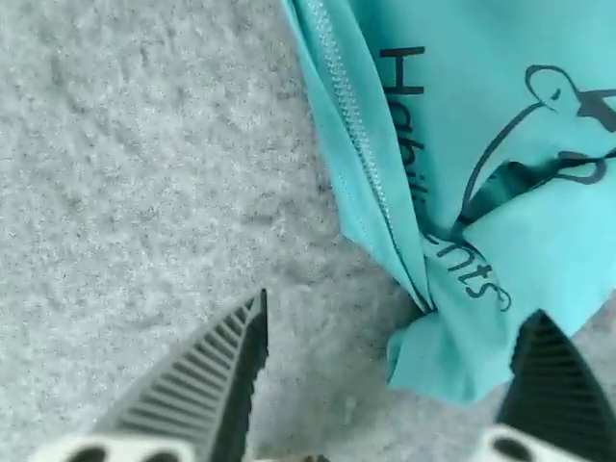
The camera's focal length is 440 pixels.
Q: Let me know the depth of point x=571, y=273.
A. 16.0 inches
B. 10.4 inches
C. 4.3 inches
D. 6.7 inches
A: D. 6.7 inches
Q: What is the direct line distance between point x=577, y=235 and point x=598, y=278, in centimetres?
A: 2.3 centimetres.
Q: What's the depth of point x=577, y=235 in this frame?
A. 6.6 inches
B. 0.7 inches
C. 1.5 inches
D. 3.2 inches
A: A. 6.6 inches
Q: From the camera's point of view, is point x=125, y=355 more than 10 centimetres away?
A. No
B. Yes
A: B. Yes
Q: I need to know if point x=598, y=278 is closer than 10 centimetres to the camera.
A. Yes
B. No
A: B. No
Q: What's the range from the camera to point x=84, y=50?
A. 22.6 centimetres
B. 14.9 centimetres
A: B. 14.9 centimetres
